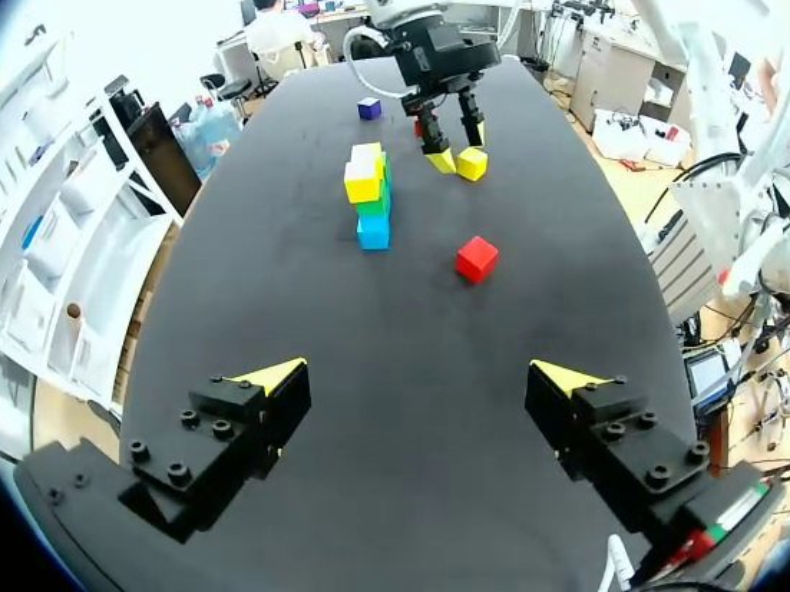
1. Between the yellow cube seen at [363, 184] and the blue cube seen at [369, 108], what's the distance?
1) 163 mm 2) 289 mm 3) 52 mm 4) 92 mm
2
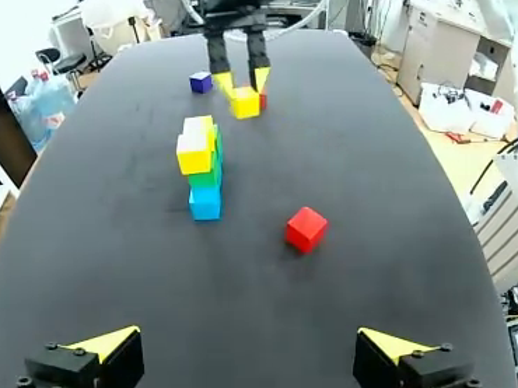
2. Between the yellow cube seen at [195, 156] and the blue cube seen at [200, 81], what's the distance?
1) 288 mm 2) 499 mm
1
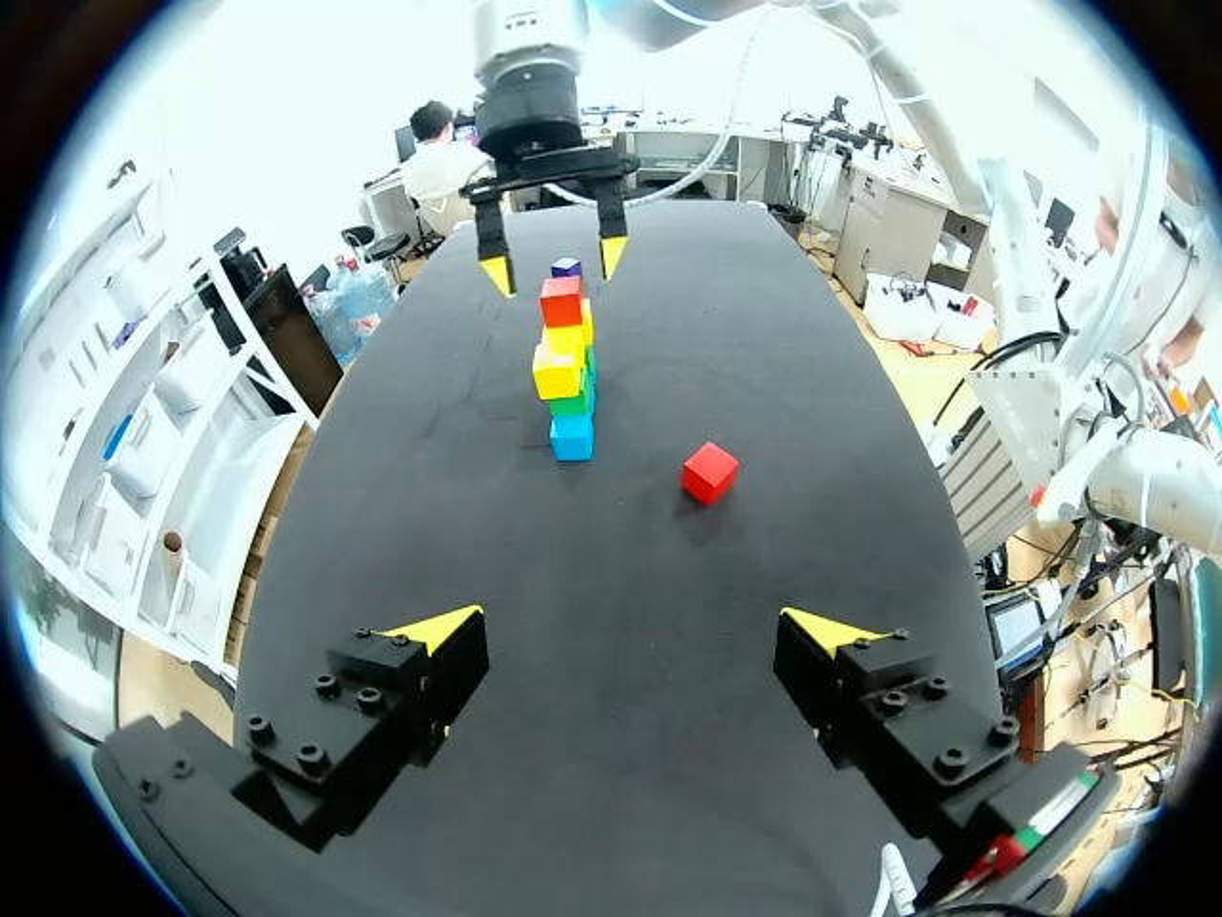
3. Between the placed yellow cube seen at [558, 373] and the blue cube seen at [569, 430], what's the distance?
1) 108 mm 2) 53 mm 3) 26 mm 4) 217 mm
2
